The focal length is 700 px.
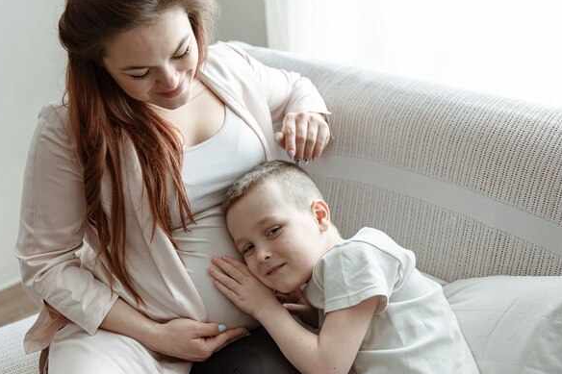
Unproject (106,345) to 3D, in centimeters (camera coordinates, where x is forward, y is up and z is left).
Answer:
(133, -30, 33)

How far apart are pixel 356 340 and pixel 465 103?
0.58 m

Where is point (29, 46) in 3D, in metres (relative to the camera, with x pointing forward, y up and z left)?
(2.51, 0.50, 0.89)

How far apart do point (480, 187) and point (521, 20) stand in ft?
1.73

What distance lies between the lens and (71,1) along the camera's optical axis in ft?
3.92

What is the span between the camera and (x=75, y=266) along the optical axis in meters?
1.40

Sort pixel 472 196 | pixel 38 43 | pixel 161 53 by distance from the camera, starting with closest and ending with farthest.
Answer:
pixel 161 53 < pixel 472 196 < pixel 38 43

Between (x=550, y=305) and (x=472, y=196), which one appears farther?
(x=472, y=196)

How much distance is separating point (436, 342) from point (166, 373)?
51 cm

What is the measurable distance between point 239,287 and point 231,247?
96 millimetres

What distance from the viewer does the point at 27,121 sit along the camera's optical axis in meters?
2.58

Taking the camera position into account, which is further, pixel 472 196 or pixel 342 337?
pixel 472 196

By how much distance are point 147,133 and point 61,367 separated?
0.46 meters

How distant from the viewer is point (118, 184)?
134 centimetres

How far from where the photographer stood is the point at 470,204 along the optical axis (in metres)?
1.44

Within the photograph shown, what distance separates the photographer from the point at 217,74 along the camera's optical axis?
152 centimetres

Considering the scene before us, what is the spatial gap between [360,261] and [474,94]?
0.51m

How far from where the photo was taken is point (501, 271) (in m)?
1.41

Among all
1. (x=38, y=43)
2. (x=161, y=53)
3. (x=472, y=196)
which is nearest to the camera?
(x=161, y=53)

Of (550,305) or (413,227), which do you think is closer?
(550,305)

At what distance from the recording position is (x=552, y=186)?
52.0 inches

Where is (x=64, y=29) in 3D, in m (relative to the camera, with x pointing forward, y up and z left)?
(1.22, 0.27, 0.37)

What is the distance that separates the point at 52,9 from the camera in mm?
2540
